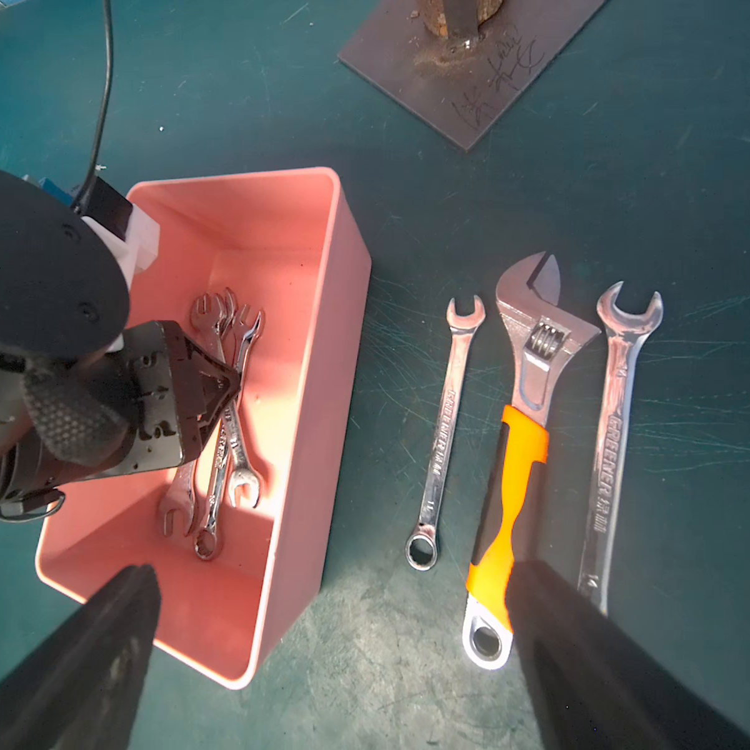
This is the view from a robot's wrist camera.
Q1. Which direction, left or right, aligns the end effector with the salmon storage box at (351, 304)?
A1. right

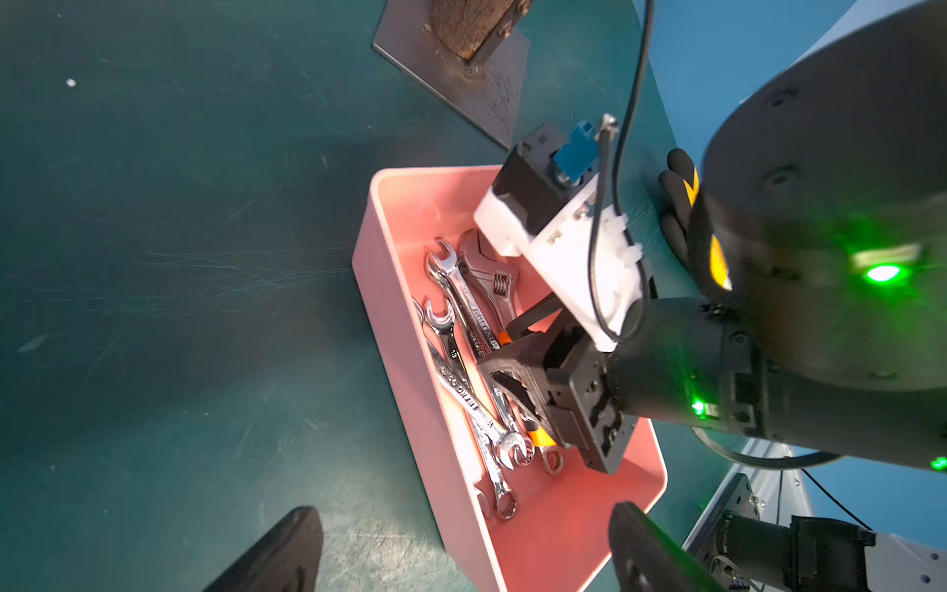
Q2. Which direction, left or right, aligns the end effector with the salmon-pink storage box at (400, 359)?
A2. left

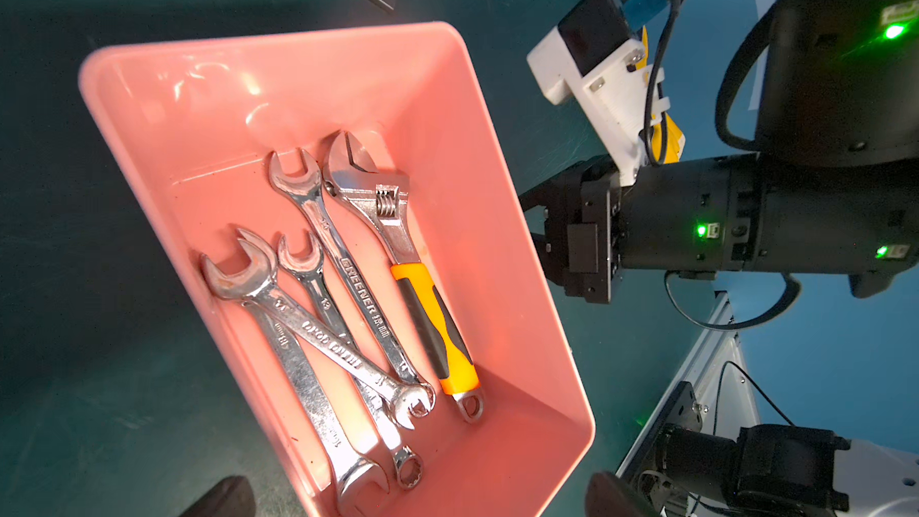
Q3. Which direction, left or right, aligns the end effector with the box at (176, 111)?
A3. left

